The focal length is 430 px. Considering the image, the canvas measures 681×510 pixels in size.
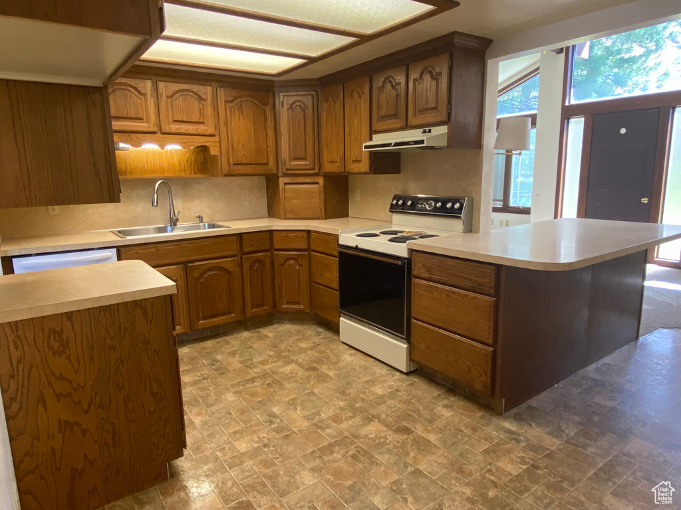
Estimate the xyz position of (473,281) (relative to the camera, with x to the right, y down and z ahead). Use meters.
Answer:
(0.73, 0.14, 2.33)

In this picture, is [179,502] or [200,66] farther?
[200,66]

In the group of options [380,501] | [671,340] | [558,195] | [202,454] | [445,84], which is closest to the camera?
[380,501]

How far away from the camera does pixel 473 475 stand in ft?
6.16

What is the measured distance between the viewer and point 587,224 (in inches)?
124

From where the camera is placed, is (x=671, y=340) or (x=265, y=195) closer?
(x=671, y=340)

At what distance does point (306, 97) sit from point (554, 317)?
275 centimetres

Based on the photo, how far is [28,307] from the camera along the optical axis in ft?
4.89

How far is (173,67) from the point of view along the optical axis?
10.8ft

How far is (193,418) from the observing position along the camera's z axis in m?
2.38

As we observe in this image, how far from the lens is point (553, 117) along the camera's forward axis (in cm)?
539

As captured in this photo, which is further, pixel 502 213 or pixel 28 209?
pixel 502 213

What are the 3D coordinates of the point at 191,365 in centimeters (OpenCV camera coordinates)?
(-107, 79, 307)

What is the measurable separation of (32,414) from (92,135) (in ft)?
3.34

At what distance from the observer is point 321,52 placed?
3148mm

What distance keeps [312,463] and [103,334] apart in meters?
1.08

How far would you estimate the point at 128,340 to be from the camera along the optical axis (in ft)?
5.57

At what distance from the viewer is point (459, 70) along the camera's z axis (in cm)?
282

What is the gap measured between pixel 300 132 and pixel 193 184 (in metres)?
1.09

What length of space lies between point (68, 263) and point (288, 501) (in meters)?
2.16

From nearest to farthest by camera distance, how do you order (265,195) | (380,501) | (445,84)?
1. (380,501)
2. (445,84)
3. (265,195)

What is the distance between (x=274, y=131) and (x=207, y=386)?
2.33 metres

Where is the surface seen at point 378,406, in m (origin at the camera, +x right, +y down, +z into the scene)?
(0.22, 0.87, 2.46)
